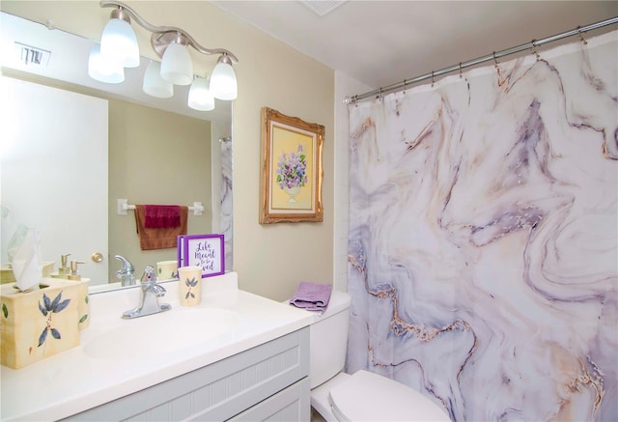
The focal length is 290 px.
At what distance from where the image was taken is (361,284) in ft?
6.15

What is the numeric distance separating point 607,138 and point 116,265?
1.94 metres

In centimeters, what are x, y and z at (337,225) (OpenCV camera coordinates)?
(19, 10, 197)

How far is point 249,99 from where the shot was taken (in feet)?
4.78

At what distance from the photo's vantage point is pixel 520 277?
4.32 ft

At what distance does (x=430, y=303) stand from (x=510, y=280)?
0.41 meters

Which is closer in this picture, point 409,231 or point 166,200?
point 166,200

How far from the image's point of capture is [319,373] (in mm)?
1416

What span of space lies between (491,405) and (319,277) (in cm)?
106

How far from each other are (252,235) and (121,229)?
0.57m

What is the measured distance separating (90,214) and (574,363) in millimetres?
1986

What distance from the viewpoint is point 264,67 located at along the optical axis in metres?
1.52

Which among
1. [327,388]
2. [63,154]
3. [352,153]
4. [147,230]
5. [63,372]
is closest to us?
[63,372]

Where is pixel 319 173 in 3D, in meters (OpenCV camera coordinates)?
(0.06, -0.23, 1.82)

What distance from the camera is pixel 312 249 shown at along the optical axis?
181cm

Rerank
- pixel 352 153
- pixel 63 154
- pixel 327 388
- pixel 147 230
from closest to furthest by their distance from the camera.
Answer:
pixel 63 154 → pixel 147 230 → pixel 327 388 → pixel 352 153

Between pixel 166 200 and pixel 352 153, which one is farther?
pixel 352 153

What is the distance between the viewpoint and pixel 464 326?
1480 mm

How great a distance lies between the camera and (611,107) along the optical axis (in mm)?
1124

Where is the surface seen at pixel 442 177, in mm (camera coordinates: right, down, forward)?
(703, -178, 1536)

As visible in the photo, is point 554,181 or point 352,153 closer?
point 554,181

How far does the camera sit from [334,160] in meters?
1.96

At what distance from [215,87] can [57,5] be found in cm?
54
